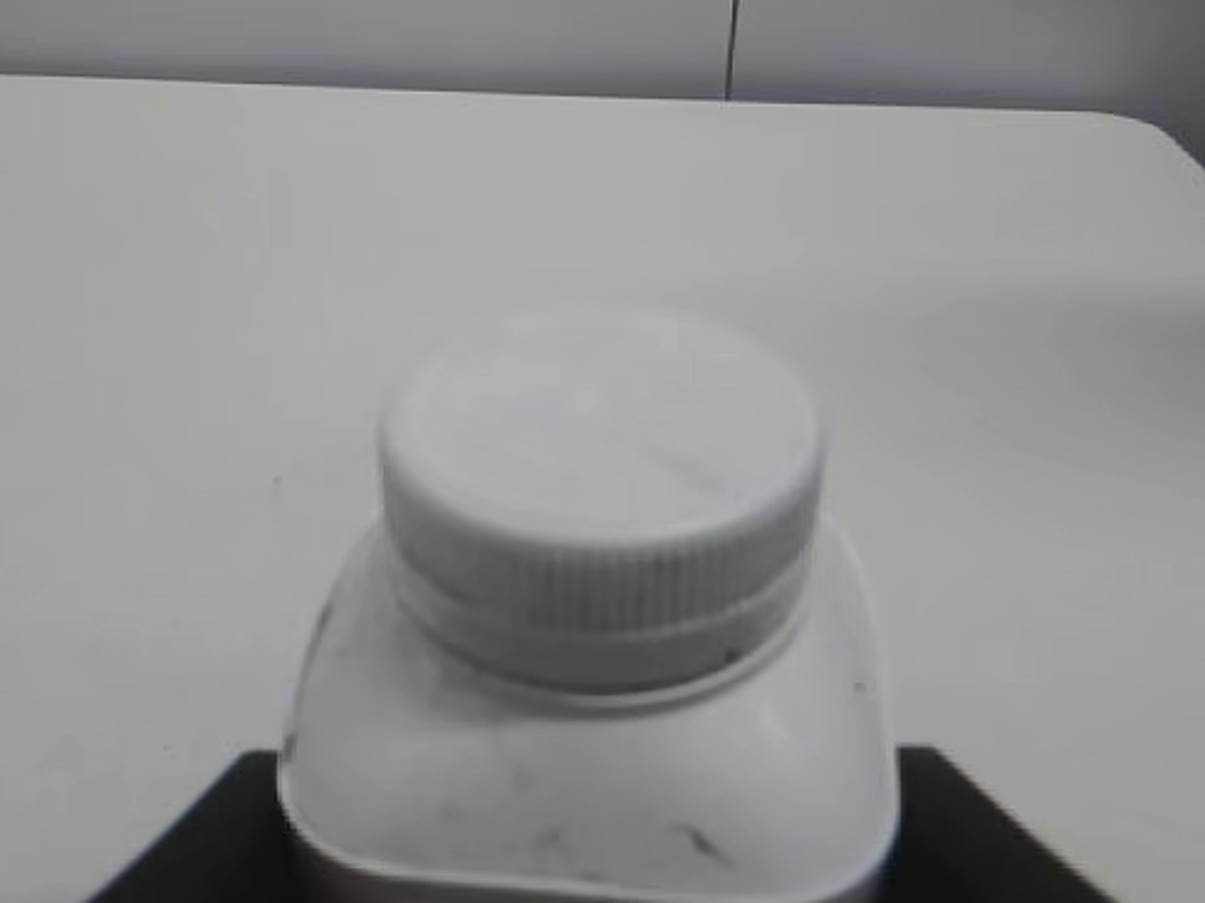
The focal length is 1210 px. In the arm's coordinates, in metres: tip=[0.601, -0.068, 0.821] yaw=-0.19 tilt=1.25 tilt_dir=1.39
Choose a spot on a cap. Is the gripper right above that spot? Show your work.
Cap: at (602, 488)
Where the gripper would land: (582, 805)
Offset right in the picture ≈ 0.002 m
Offset up in the picture ≈ -0.001 m
Picture right, in the arm's axes = (cos(yaw), sin(yaw)) = (cos(-0.19), sin(-0.19)) = (0.982, -0.189)
Picture up, in the arm's axes = (-sin(yaw), cos(yaw)) = (0.189, 0.982)
Move = offset right · picture right + offset up · picture up = 0.002 · (0.982, -0.189) + (-0.001) · (0.189, 0.982) = (0.002, -0.001) m
Target = tip + move = (0.601, -0.068) + (0.002, -0.001) = (0.603, -0.069) m
Length of the move = √(0.002² + (-0.001)²) = 0.002 m
Lined up (within 0.02 m)? 0.002 < 0.02, so yes
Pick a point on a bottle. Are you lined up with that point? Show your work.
Bottle: at (585, 785)
Where the gripper would land: (582, 805)
Offset right in the picture ≈ 0.000 m
Offset up in the picture ≈ -0.013 m
Picture right, in the arm's axes = (cos(yaw), sin(yaw)) = (cos(-0.19), sin(-0.19)) = (0.982, -0.189)
Picture up, in the arm's axes = (-sin(yaw), cos(yaw)) = (0.189, 0.982)
Move = offset right · picture right + offset up · picture up = 0.000 · (0.982, -0.189) + (-0.013) · (0.189, 0.982) = (-0.002, -0.013) m
Target = tip + move = (0.601, -0.068) + (-0.002, -0.013) = (0.599, -0.081) m
Length of the move = √((-0.002)² + (-0.013)²) = 0.013 m
Lined up (within 0.02 m)? 0.013 < 0.02, so yes
